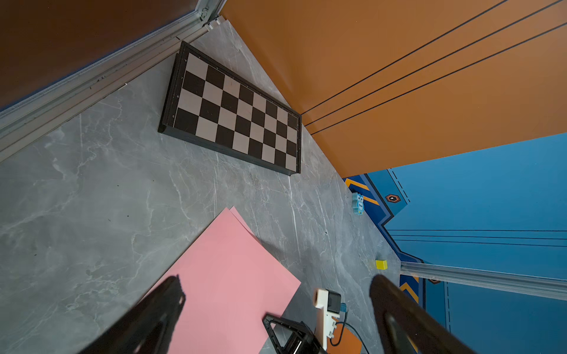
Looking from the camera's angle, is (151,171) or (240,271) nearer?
(151,171)

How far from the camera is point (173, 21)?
1.337 feet

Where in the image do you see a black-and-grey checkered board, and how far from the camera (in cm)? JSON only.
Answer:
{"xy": [236, 113], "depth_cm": 40.2}

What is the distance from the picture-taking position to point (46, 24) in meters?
0.220

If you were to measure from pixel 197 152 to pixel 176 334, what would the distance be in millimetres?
280

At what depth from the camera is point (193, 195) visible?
1.171ft

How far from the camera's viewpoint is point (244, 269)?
0.397 metres

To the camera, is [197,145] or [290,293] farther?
[290,293]

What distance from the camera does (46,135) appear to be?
25.2cm

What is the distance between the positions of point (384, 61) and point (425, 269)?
35.11 inches

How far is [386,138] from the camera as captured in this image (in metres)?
0.546

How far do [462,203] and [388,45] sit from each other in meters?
0.505

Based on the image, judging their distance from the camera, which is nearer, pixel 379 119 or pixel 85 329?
pixel 85 329

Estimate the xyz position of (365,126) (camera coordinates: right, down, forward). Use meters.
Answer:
(0.244, -0.124, 0.546)

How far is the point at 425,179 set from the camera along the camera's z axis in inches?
23.11

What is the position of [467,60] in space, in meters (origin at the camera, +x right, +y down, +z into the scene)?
(0.352, -0.197, 0.366)

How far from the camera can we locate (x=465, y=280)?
78.6 centimetres

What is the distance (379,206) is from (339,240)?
247 millimetres
